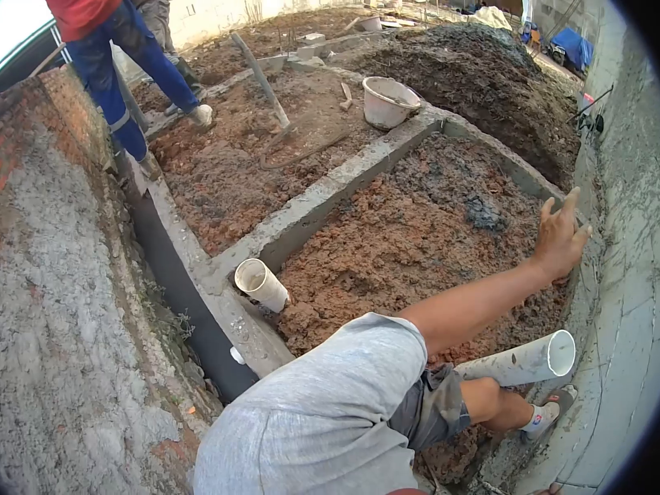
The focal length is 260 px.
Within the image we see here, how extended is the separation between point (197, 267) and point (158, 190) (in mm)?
542

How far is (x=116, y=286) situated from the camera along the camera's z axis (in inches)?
35.51

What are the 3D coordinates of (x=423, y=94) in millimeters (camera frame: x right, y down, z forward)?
(996, -1530, 2112)

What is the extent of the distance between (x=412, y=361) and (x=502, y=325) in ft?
2.579

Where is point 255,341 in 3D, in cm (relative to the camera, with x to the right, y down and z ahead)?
(-21.2, 27.6, 68.6)

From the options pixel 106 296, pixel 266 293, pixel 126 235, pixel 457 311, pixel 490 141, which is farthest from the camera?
pixel 126 235

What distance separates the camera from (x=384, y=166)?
40.07 inches

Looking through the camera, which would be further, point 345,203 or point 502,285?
point 345,203

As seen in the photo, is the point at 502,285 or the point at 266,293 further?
the point at 266,293

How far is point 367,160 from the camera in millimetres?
980

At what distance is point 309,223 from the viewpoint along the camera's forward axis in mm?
928

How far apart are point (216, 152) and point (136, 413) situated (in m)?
1.108

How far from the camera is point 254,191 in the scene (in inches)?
35.50

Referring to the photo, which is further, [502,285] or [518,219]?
[518,219]

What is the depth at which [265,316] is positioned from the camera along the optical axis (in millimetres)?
897

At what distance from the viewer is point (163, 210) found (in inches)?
36.10

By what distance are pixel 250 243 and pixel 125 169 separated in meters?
2.389

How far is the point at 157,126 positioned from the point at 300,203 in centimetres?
142.0

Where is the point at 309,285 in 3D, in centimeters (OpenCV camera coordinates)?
(-7.4, 13.9, 91.9)

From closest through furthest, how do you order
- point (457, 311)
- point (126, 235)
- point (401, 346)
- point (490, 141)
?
point (401, 346), point (457, 311), point (490, 141), point (126, 235)

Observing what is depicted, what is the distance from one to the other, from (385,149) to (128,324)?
4.464 ft

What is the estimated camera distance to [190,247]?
2.716ft

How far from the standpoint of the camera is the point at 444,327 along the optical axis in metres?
0.273
